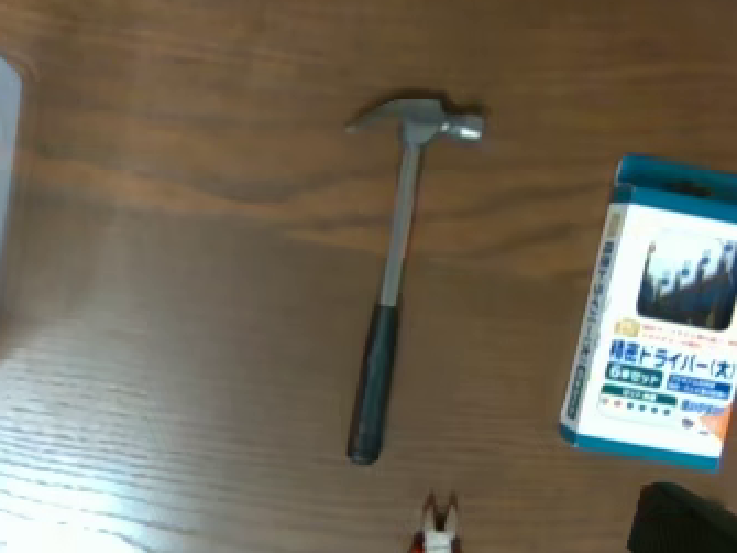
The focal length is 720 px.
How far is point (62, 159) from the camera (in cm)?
35.5
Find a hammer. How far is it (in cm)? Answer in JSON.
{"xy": [427, 122], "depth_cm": 34.5}
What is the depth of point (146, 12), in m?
0.35
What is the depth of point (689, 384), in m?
0.35
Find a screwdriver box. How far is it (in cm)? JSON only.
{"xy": [691, 232], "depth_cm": 34.4}
